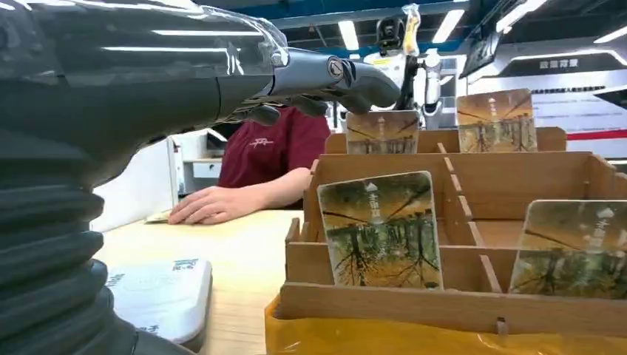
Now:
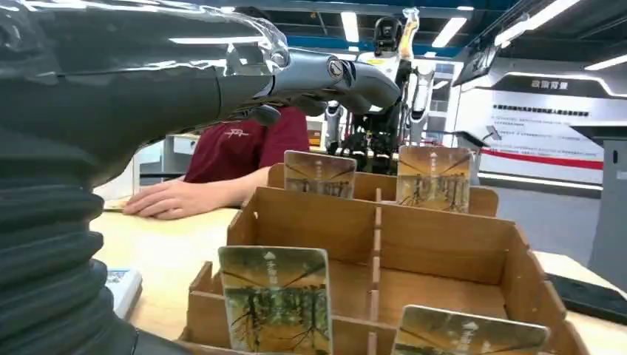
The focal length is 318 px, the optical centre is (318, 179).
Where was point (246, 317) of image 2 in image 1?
[350, 258]
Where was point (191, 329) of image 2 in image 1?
[294, 278]
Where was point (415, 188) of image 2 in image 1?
[479, 136]
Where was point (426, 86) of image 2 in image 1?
[436, 78]
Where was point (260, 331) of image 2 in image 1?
[365, 271]
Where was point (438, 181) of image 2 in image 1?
[501, 125]
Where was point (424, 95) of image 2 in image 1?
[435, 87]
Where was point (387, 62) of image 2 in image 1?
[393, 60]
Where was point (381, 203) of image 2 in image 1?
[447, 154]
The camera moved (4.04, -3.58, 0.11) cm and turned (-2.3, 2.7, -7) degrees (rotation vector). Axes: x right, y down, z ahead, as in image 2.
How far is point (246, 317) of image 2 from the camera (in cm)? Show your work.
Match in image 1: (350, 258)
Lens distortion: small
Without the rotation = (350, 258) rotated by (2.3, -2.7, 7) degrees = (326, 247)
Parallax in x = 326 - 246 = 80 px
Pixels from centre = 326 - 318 = 8 px
Depth = (focal length * move right - pixels from centre * move ahead) / parallax = (318 * 4.04 - 8 * 0.11) / 80 = (1284.72 - 0.88) / 80 = 1283.84 / 80 = 16.0 cm
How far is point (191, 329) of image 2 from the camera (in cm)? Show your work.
Match in image 1: (294, 278)
Lens distortion: small
Without the rotation = (294, 278) rotated by (2.3, -2.7, 7) degrees = (268, 260)
Parallax in x = 268 - 191 = 77 px
Pixels from centre = 268 - 318 = -50 px
Depth = (focal length * move right - pixels from centre * move ahead) / parallax = (318 * 4.04 - (-50) * 0.11) / 77 = (1284.72 - (-5.5)) / 77 = 1290.22 / 77 = 16.8 cm
